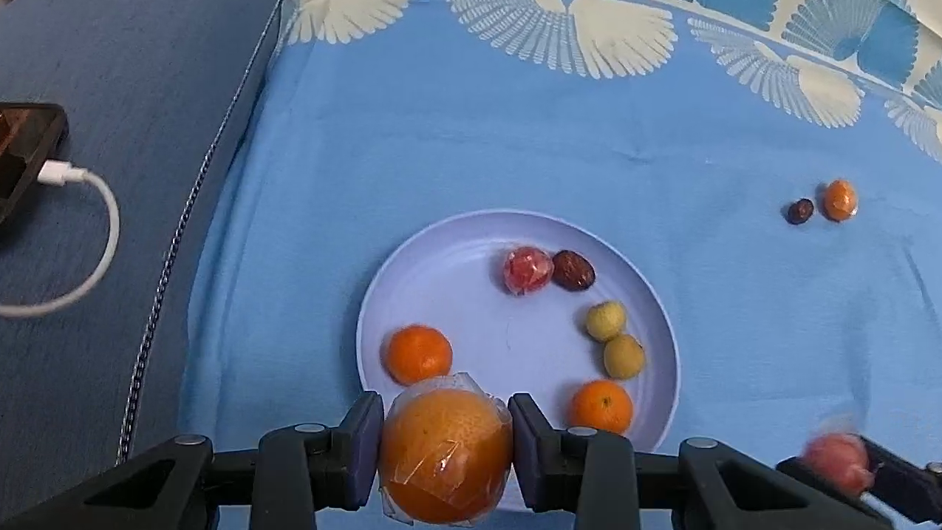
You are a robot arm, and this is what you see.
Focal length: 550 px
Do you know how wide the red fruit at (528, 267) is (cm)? 3.3 cm
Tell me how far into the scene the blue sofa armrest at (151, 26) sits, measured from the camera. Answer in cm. 28.8 cm
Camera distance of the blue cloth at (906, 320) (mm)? 385 mm
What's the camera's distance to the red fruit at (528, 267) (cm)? 34.8 cm
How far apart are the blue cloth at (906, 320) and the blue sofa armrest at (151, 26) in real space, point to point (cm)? 66.0 cm
